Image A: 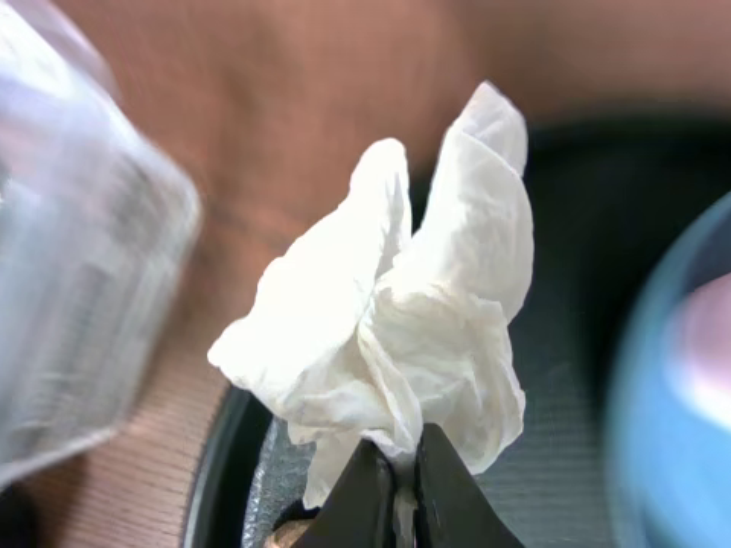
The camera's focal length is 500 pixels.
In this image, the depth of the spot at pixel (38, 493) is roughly 19.4cm.
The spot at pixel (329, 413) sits 9.9cm from the camera.
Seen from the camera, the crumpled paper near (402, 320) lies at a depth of 10.0cm.
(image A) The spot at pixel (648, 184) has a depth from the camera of 18.4cm.
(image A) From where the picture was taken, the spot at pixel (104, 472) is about 19.3cm away.
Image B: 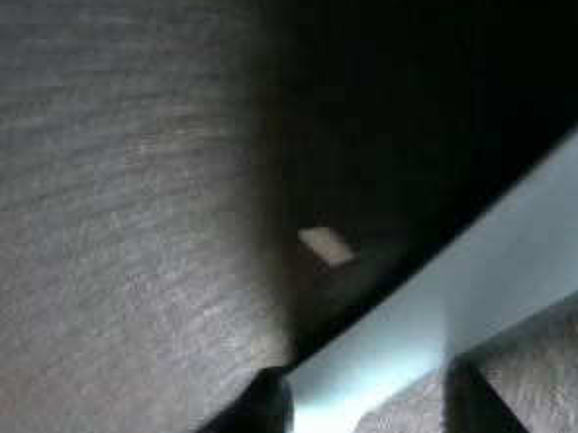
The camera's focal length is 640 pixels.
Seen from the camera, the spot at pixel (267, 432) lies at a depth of 7.6cm.
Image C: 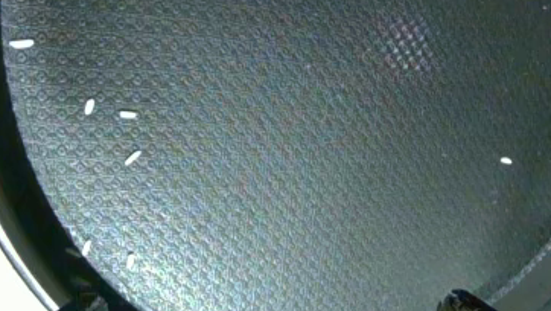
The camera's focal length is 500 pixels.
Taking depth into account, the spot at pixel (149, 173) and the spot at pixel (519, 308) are 23.1cm apart.
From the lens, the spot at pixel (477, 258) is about 27.4cm away.
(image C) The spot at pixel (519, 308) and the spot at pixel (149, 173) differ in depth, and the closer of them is the spot at pixel (149, 173).
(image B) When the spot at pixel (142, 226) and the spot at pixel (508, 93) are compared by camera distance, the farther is the spot at pixel (142, 226).
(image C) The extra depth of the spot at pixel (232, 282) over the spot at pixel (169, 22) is 4.0cm.
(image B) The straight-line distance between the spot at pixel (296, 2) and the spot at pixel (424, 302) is 4.5cm.
